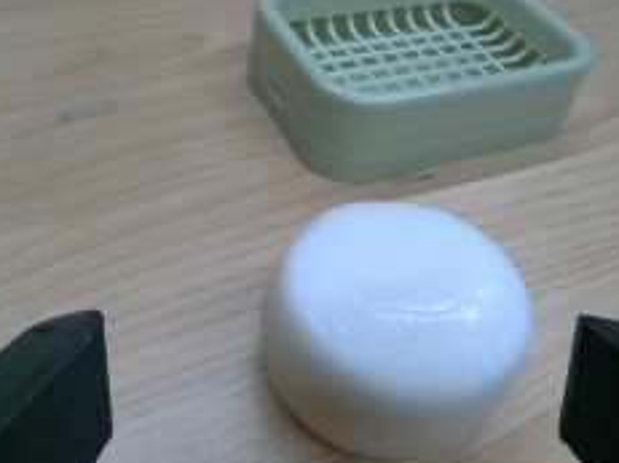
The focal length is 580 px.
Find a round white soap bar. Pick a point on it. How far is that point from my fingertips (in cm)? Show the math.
Where the fingertips would meet: pixel (328, 349), depth ≈ 11.4 cm
Round white soap bar: pixel (397, 325), depth ≈ 13.1 cm
Ahead = object depth - fingertip depth = 13.1 - 11.4 = 1.7 cm
Right of the fingertips ≈ 1.7 cm
Down from the fingertips ≈ -0.4 cm
Straight-line distance = √(ahead² + right² + down²) = √(1.7² + 1.7² + (-0.4)²) = 2.4 cm
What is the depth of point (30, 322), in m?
0.17
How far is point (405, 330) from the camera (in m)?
0.13
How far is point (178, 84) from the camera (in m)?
0.24
